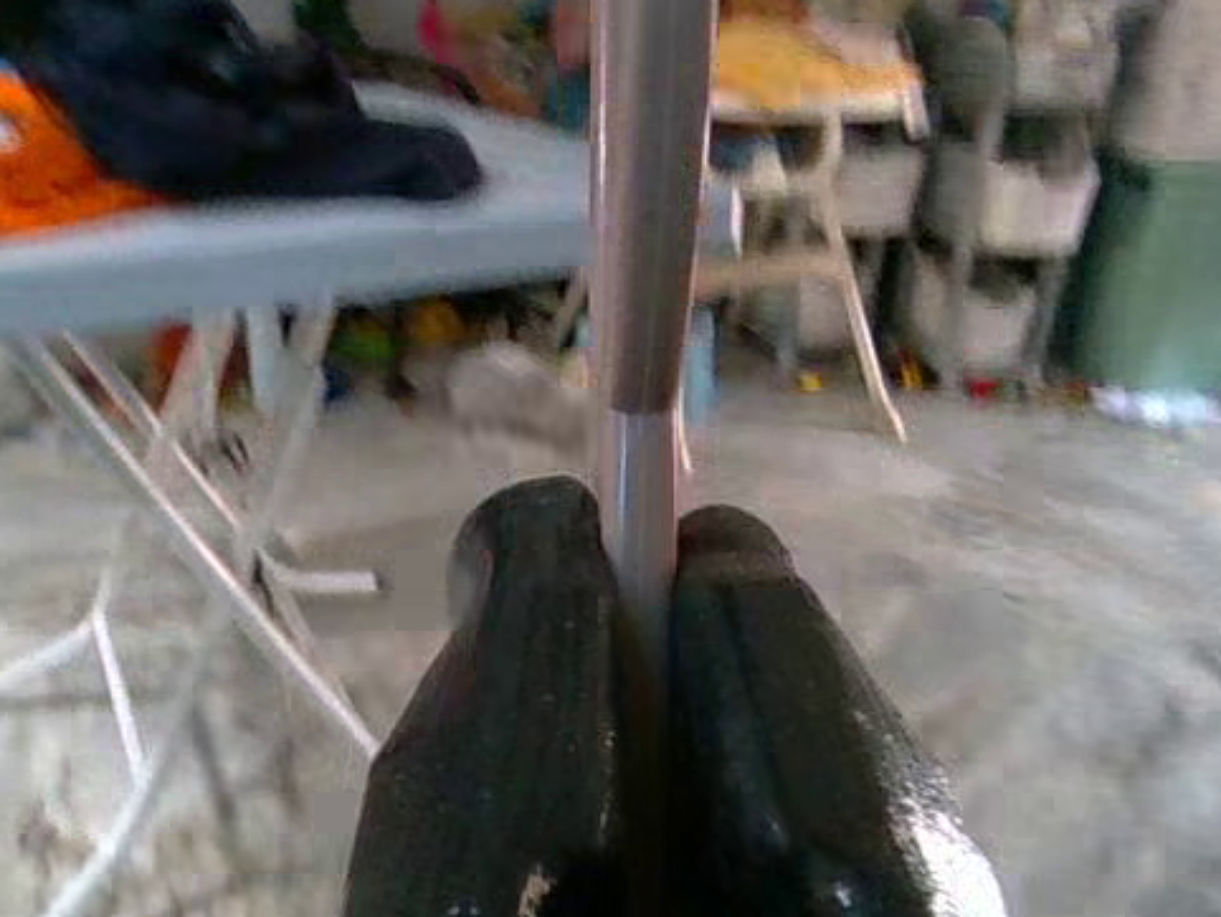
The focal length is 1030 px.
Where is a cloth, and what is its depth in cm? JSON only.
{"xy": [193, 110], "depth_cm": 63.5}
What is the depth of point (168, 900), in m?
1.072
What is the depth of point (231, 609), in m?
0.928
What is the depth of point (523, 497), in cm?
8.8
